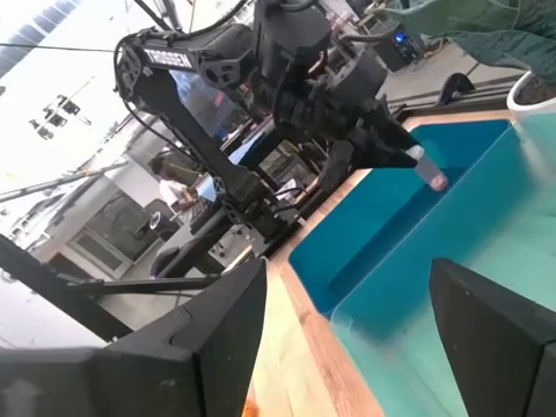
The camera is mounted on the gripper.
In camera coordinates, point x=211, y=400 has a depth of 0.067 m.
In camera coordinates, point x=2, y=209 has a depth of 3.861 m.
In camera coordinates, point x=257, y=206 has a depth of 0.766 m.
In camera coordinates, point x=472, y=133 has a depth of 0.396 m.
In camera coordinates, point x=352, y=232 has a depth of 0.515 m.
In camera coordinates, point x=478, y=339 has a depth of 0.075 m.
